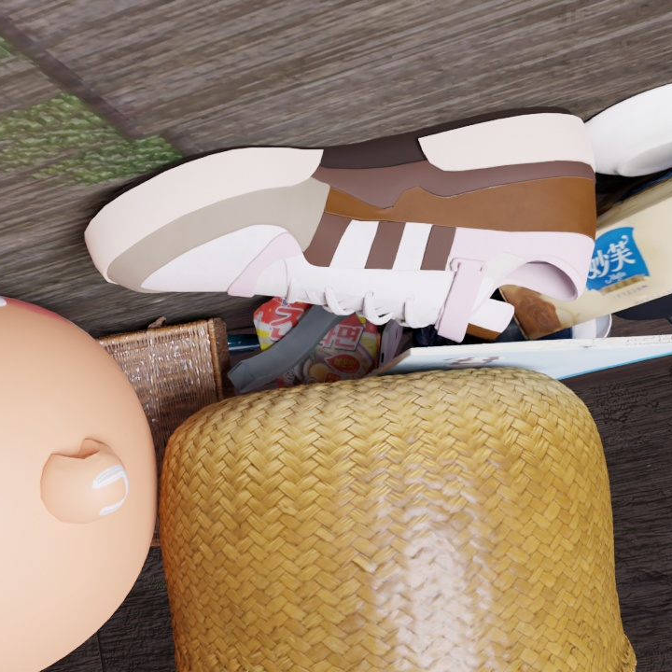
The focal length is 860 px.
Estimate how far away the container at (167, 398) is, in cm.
75.4
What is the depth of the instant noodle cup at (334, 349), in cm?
78.1
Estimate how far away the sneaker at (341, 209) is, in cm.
49.0
